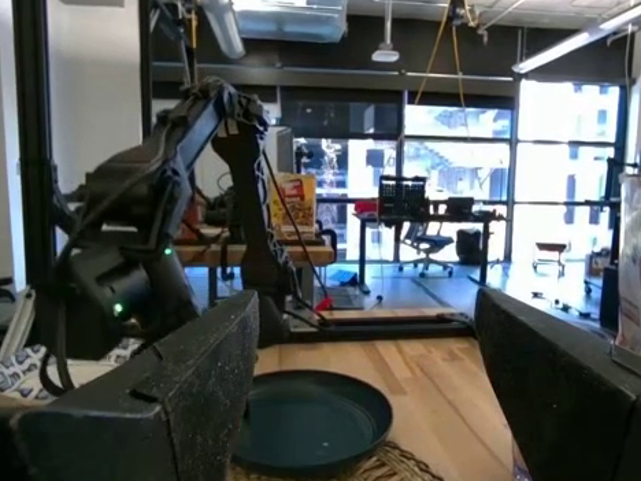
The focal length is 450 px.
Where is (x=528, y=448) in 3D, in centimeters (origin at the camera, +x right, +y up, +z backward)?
(4.0, -4.0, -8.3)

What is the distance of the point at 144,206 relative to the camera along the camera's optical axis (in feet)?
1.188

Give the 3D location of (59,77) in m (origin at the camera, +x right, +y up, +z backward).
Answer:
(-1.769, 1.107, -3.012)

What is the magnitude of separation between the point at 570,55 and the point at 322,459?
4.223m

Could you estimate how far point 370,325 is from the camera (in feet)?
2.302

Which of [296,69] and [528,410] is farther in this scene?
[296,69]

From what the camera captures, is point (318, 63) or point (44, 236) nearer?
point (44, 236)

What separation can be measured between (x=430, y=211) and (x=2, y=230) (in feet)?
9.456

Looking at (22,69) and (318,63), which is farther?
(318,63)

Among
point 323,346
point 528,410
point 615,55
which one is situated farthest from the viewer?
point 615,55

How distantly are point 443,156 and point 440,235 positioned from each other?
67.1 cm

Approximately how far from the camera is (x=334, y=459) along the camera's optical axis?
364 mm

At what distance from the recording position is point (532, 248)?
12.150ft

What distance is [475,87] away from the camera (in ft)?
11.932

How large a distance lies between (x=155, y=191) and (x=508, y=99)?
12.761 feet

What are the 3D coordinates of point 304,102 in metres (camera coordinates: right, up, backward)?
(-0.126, 1.143, -3.632)

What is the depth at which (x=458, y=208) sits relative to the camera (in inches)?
135.69

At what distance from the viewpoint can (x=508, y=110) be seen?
365.7 centimetres

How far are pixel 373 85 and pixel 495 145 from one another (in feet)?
3.772

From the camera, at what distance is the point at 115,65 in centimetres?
302.1

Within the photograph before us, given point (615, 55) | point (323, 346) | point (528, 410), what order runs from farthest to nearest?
point (615, 55), point (323, 346), point (528, 410)

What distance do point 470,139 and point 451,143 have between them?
17.1 centimetres

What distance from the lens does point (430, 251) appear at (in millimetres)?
3534
